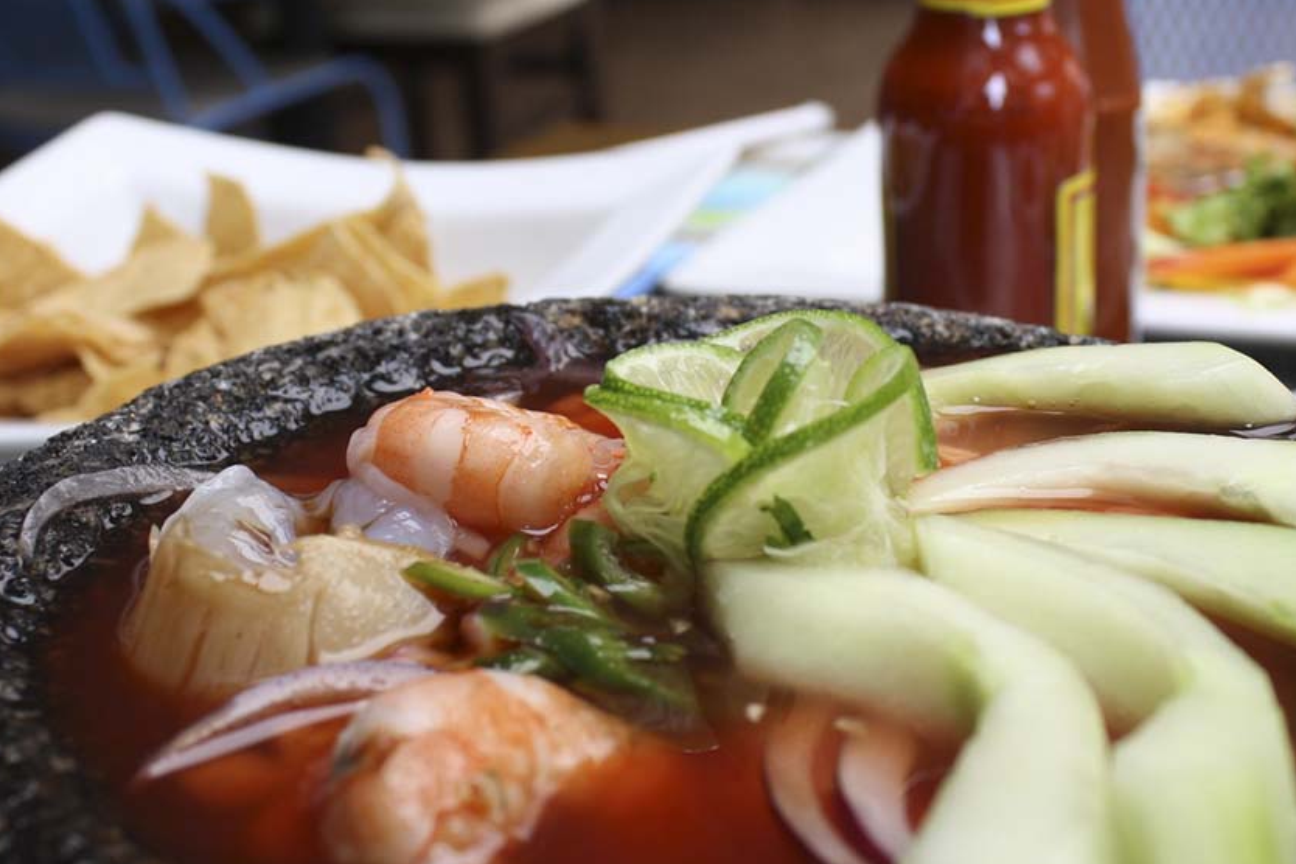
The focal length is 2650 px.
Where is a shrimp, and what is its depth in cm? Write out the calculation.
Location: (454, 773)
Edge pixels: (322, 833), (595, 709)
Apparent span = √((595 - 322)² + (833 - 709)²) = 300 px
Actual span ≈ 3.7 cm
Distance from the camera = focal length · actual span / apparent span = 2650 · 3.7 / 300 = 32.7 cm
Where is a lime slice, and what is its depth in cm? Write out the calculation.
Location: (824, 480)
Edge pixels: (693, 560), (923, 406)
Apparent span = √((923 - 693)² + (560 - 406)²) = 277 px
Actual span ≈ 3.7 cm
Distance from the camera = focal length · actual span / apparent span = 2650 · 3.7 / 277 = 35.4 cm
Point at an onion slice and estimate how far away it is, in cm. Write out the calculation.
Location: (278, 712)
Edge pixels: (132, 776), (428, 667)
Apparent span = √((428 - 132)² + (776 - 667)²) = 315 px
Actual span ≈ 4.1 cm
Distance from the camera = focal length · actual span / apparent span = 2650 · 4.1 / 315 = 34.5 cm
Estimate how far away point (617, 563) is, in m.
0.37
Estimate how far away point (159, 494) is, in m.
0.40
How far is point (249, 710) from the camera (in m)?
0.34
